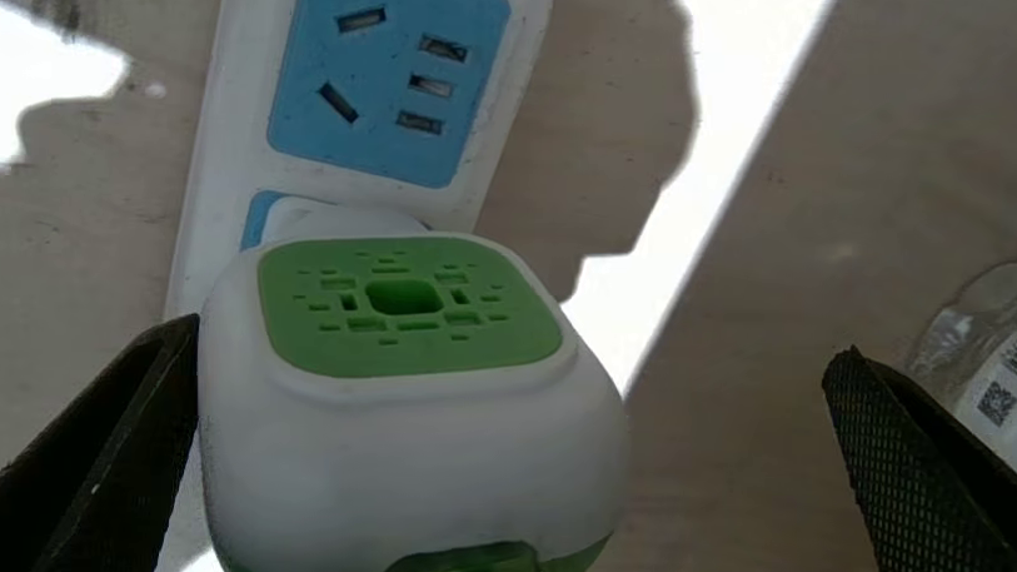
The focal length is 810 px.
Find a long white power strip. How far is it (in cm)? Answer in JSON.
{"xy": [239, 160], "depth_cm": 16.1}
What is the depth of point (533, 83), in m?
0.17
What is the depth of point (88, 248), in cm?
17.0
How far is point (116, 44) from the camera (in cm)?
14.9
